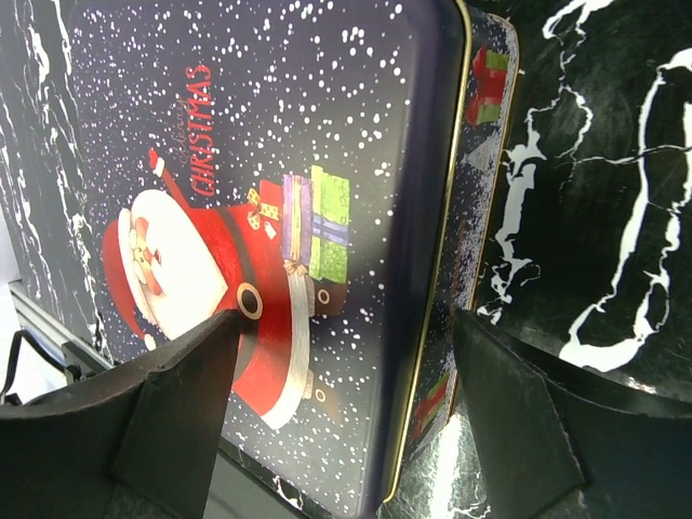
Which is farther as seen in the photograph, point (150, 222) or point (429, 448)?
point (429, 448)

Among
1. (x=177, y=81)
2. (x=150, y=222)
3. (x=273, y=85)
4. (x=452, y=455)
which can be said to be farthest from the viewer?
(x=452, y=455)

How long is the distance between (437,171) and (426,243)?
0.73 inches

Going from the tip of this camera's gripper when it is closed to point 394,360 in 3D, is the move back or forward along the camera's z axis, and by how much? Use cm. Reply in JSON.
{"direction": "back", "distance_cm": 3.2}

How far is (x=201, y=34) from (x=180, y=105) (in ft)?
0.08

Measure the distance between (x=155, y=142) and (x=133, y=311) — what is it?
3.49 inches

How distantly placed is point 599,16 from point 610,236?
62mm

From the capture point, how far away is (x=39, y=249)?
488mm

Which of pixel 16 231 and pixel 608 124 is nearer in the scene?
pixel 608 124

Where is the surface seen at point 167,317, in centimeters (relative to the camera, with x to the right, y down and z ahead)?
(-7.9, 2.3, 18.1)

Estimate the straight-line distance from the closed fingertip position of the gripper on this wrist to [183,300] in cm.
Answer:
6.9

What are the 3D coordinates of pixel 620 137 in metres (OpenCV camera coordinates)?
(0.078, -0.036, 0.121)

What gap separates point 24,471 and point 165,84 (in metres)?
0.12

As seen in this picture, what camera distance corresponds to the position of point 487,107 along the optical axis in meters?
0.11

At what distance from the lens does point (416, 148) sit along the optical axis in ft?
0.31

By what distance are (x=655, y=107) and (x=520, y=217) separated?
0.05m

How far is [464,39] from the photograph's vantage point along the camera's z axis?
0.300ft

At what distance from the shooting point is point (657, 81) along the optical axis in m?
0.11

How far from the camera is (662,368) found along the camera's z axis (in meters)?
0.13

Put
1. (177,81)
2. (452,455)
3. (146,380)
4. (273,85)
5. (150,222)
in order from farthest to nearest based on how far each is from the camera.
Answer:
(452,455), (150,222), (177,81), (273,85), (146,380)

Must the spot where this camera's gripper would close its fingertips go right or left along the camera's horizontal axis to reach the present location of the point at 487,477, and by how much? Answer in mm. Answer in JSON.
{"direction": "right", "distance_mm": 39}

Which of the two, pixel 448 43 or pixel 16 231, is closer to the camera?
pixel 448 43

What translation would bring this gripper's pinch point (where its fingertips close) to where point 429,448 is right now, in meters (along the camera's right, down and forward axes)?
(0.039, 0.067, 0.049)

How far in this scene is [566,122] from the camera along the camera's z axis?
12.8 cm

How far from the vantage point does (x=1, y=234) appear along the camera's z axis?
0.58 meters

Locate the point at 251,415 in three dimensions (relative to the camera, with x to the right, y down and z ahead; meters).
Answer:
(-0.038, 0.058, 0.162)

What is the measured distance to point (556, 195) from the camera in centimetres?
13.5
